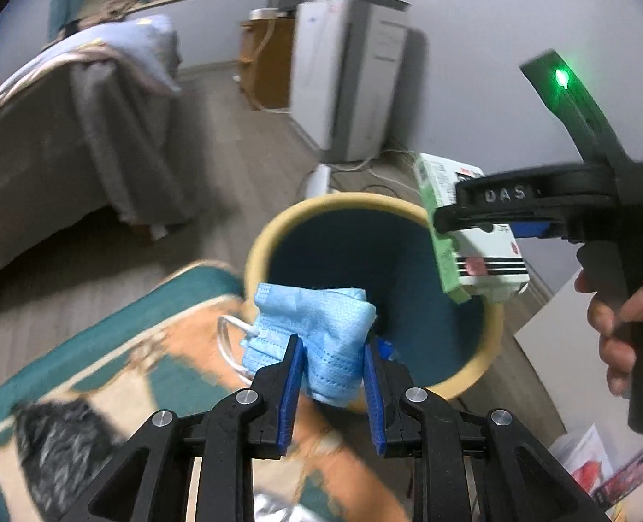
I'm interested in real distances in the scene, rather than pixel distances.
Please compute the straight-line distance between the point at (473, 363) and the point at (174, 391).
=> 25.2 centimeters
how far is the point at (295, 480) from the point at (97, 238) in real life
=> 78.6 centimeters
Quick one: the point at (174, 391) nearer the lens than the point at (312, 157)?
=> yes
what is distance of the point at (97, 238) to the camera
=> 60.6 centimeters
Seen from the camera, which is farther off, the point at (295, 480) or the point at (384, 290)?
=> the point at (384, 290)
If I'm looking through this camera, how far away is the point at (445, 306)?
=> 33.9 centimeters
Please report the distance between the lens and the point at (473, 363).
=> 20.5 centimeters
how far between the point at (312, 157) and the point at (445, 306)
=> 75.4 centimeters
